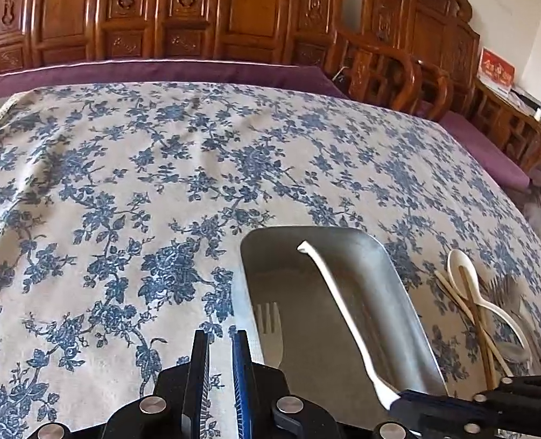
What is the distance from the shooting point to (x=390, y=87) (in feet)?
2.908

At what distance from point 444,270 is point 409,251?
51 mm

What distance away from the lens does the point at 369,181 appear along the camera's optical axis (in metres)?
0.445

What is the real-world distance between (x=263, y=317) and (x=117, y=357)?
0.113 m

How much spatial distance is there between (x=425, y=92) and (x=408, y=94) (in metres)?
0.191

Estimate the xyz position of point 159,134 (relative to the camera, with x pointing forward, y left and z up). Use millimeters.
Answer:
(421, 146, 118)

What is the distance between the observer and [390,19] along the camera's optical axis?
46.95 inches

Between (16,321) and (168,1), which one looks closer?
(16,321)

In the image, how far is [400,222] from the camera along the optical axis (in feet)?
1.281

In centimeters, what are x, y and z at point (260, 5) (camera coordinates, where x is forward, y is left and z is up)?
(107.1, 0.4, 82.1)

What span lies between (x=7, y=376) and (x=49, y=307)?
6.7 cm

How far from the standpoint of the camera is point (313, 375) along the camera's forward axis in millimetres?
221

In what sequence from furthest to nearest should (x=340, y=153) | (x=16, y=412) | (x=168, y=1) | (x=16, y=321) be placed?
1. (x=168, y=1)
2. (x=340, y=153)
3. (x=16, y=321)
4. (x=16, y=412)

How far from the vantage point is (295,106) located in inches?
23.21

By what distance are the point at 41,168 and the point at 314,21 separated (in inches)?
46.80

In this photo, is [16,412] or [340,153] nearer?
[16,412]

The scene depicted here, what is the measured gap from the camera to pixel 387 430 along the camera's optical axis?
0.066 m

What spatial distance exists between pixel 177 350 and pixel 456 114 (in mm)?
1616

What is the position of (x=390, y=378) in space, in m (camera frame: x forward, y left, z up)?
(0.232, -0.101, -0.123)

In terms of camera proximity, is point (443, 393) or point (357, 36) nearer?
point (443, 393)

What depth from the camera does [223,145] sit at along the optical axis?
0.431 m

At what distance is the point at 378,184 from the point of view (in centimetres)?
44.5

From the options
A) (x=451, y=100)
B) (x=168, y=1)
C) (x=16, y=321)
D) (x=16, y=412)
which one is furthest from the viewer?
(x=168, y=1)
